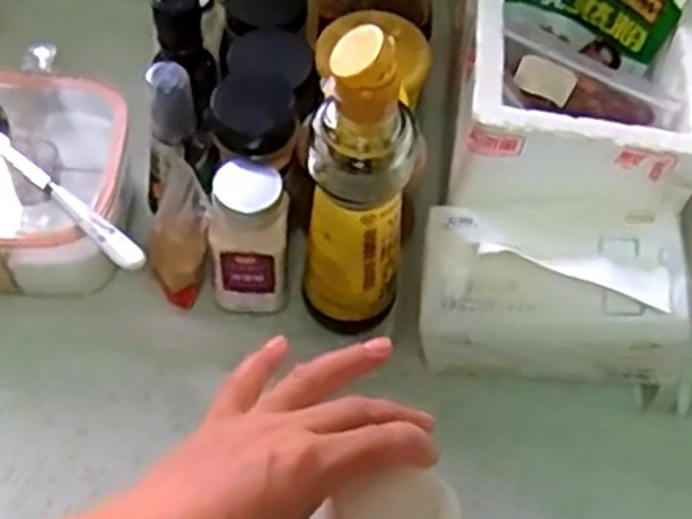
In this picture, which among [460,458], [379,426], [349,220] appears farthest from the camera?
[460,458]

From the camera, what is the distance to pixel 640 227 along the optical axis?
0.568 meters

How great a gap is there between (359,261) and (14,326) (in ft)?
0.810

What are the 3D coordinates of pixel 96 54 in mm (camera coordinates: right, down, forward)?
(-235, -193, 868)

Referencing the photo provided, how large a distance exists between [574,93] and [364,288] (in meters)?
0.188

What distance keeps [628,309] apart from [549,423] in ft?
0.373

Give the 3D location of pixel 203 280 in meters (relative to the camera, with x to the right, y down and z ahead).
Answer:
(-0.100, 0.015, 0.644)

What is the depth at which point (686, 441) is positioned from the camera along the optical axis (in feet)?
1.994

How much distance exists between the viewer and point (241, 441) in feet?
1.188

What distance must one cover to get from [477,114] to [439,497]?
244mm

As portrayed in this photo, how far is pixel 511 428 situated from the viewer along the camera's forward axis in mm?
614

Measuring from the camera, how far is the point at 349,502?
1.275ft

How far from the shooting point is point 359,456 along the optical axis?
0.364 m

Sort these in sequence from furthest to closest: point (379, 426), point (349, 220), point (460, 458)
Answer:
point (460, 458)
point (349, 220)
point (379, 426)

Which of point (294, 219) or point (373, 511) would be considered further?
point (294, 219)

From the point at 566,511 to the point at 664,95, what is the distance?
27.4 cm

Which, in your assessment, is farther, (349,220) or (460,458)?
(460,458)

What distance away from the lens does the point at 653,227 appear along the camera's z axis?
0.566 meters

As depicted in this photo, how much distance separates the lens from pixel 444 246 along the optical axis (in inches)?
23.13

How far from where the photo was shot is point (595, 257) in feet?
1.830

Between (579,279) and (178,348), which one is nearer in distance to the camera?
(579,279)

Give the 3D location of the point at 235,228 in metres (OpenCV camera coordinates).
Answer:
(-0.069, -0.019, 0.570)

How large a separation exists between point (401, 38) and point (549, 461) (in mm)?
305
